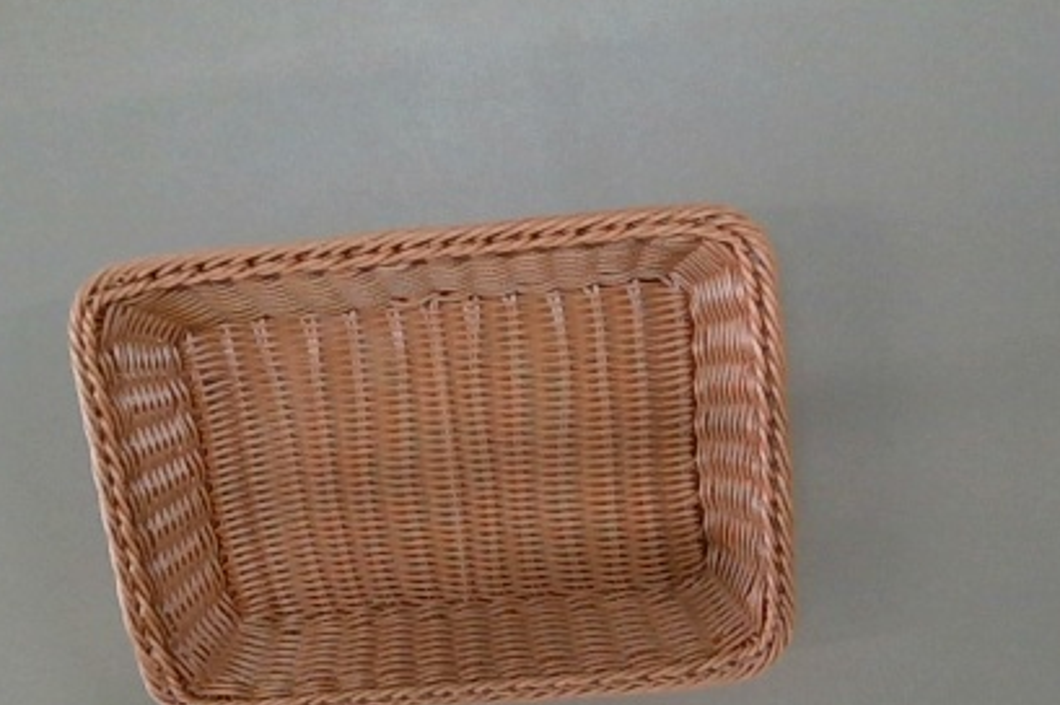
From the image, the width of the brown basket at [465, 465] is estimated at 23.8 centimeters.
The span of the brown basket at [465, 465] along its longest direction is 33.6 centimeters.
